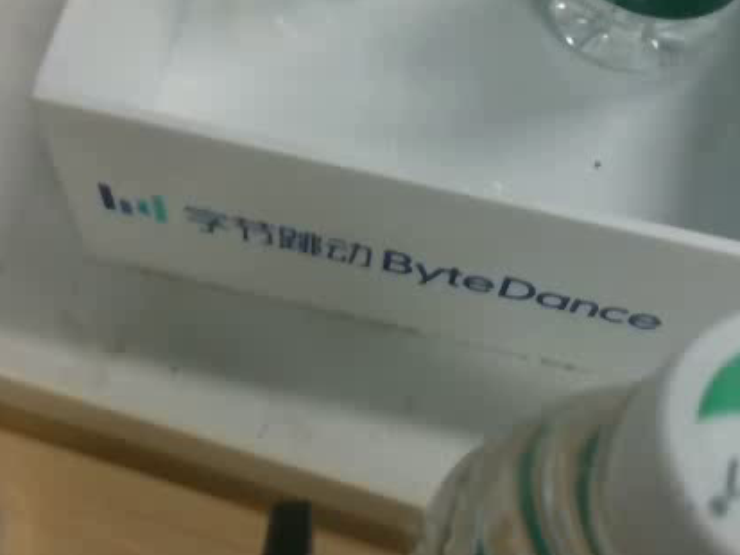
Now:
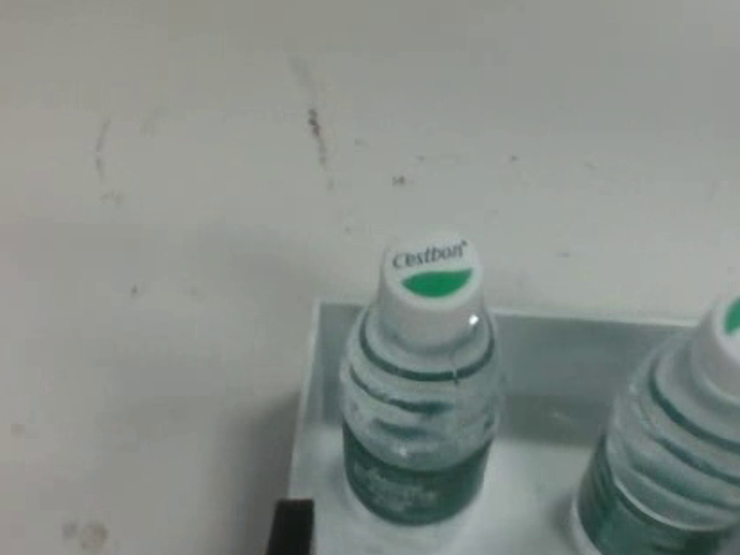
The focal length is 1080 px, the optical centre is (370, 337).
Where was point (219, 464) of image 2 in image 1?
out of view
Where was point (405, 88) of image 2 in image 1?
out of view
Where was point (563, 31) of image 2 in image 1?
out of view
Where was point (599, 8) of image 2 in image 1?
out of view
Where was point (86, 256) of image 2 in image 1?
out of view
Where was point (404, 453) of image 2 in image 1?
out of view
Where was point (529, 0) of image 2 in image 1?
out of view
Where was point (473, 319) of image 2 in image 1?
out of view
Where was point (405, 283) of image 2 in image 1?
out of view
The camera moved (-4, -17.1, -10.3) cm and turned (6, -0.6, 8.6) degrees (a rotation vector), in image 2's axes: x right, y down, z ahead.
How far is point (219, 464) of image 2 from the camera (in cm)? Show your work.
Same point in image 1: out of view, so can't triangulate
Estimated depth ≈ 50.5 cm
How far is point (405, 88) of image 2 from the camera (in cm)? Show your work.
Same point in image 1: out of view, so can't triangulate
Estimated depth ≈ 61.9 cm
